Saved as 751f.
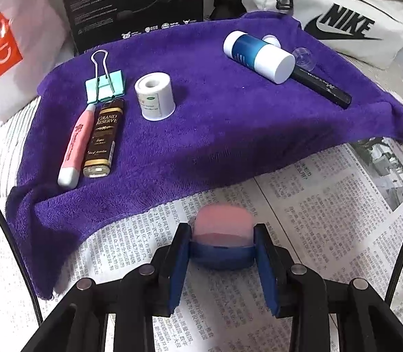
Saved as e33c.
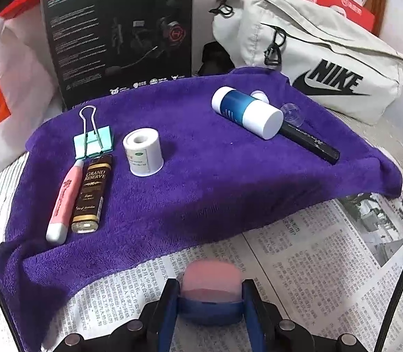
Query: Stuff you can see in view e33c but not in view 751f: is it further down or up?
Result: up
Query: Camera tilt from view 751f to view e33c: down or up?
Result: up
